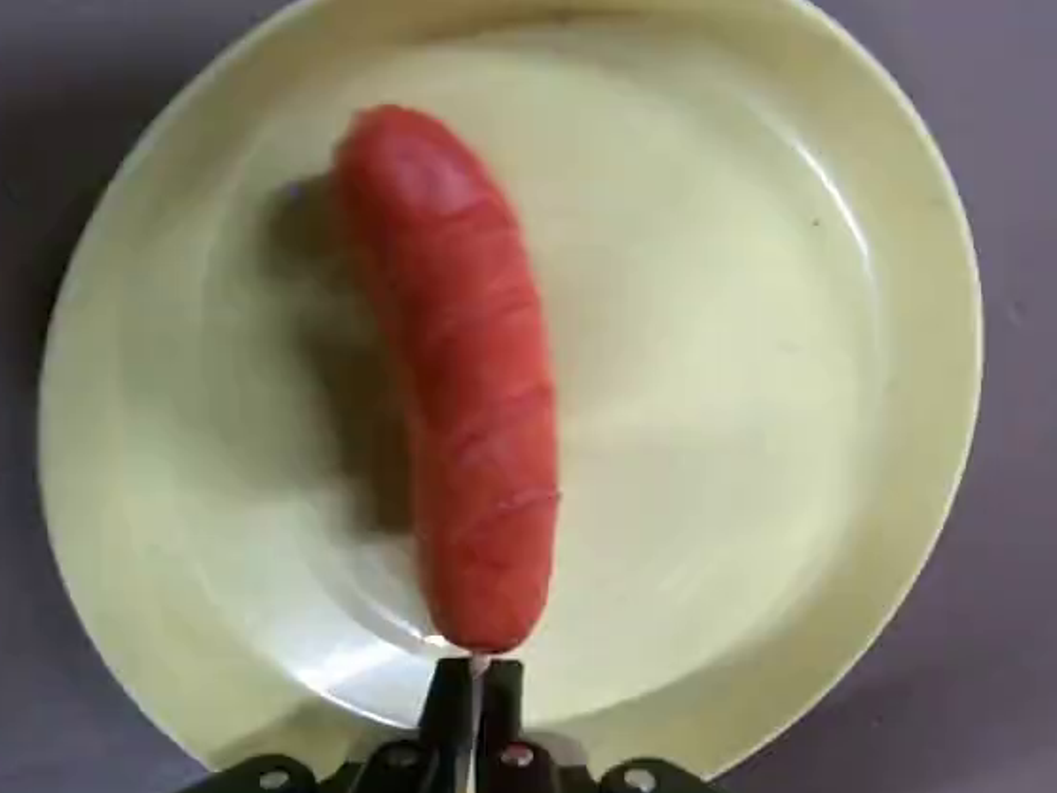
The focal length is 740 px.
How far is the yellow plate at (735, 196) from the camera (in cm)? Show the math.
Actual size ≈ 17.9 cm
Opposite edges: (42, 386), (978, 386)
Size in pixels = 978 − 42 = 936 px
Depth = focal length × actual size / size in pixels = 740 × 17.9 / 936 = 14.2 cm
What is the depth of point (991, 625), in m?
0.22
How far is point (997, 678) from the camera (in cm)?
22.8
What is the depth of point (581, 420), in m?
0.16
